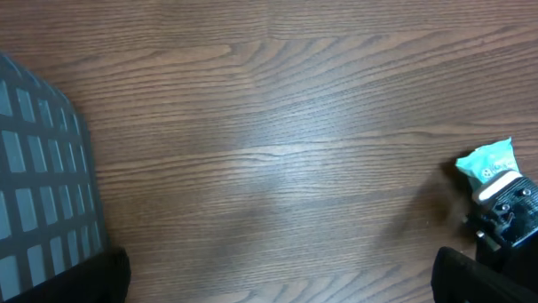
how far ahead of the gripper tips is the grey basket seen at 49,234 along its axis
I need it in cm. Digits only. Answer: 8.3
How much more must the gripper move forward for its fingers to be level with the green packet seen at 491,159, in cm? Digits only. Answer: 23.4
Does reaching the green packet seen at 491,159 mean moving the hand left or right? Answer: right
How far must the arm move sideways so the gripper is aligned with the grey basket seen at 49,234, in cm? Answer: left 15.6
